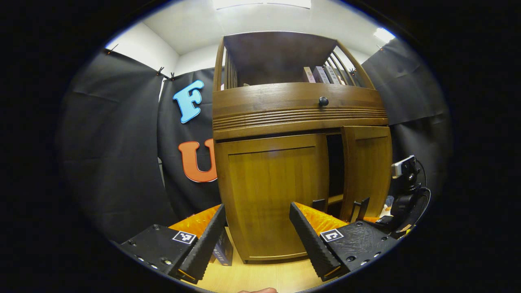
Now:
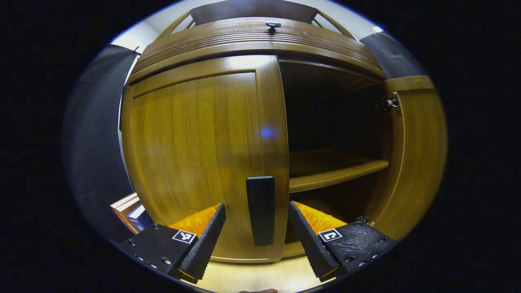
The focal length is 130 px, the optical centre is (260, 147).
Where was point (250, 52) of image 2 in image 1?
[311, 131]
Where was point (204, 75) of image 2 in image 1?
[288, 148]
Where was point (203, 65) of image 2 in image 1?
[285, 140]
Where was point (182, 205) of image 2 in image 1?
[265, 221]
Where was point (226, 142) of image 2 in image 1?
[300, 186]
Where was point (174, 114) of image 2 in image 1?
[270, 171]
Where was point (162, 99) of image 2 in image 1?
[258, 160]
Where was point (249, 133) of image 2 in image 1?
[311, 180]
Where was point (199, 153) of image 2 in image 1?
[285, 192]
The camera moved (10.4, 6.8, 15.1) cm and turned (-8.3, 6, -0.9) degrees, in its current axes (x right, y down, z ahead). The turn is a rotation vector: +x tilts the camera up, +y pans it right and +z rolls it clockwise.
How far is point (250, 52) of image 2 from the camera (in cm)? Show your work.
Match in image 1: (311, 131)
Lens distortion: too large to triangulate
Estimated depth ≈ 13.5 cm
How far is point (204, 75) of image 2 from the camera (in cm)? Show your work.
Match in image 1: (288, 148)
Lens distortion: too large to triangulate
Estimated depth ≈ 13.4 cm
